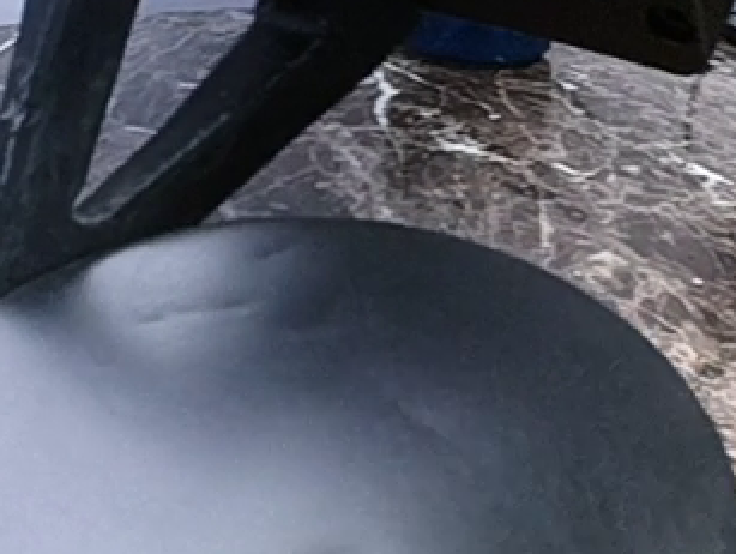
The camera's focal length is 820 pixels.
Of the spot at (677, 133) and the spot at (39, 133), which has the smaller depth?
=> The spot at (39, 133).
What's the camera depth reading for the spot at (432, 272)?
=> Approx. 4 inches.
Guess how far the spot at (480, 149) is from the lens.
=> Approx. 12 inches.
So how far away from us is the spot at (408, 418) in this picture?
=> Approx. 3 inches.
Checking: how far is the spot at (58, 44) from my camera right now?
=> Approx. 3 inches.
